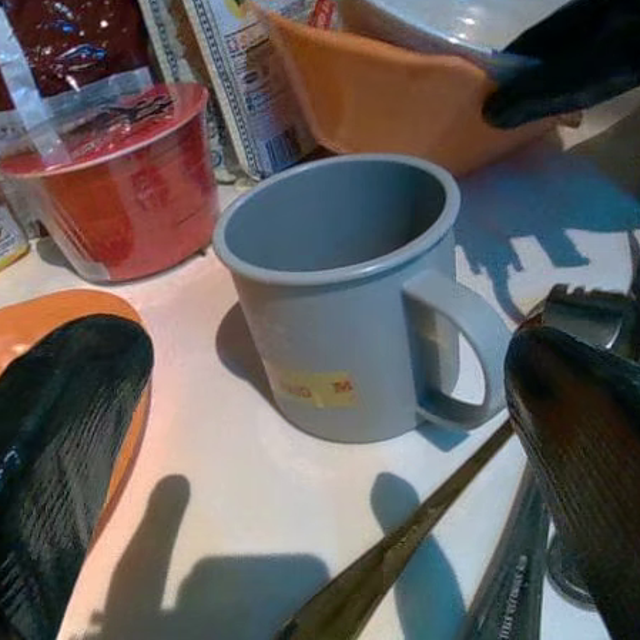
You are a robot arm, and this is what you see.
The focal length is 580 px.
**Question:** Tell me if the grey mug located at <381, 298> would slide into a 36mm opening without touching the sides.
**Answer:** No

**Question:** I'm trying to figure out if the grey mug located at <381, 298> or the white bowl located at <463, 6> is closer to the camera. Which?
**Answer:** grey mug

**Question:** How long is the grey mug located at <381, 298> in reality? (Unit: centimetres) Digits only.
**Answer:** 10.7

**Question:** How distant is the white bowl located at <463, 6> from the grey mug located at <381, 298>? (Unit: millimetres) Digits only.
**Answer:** 263

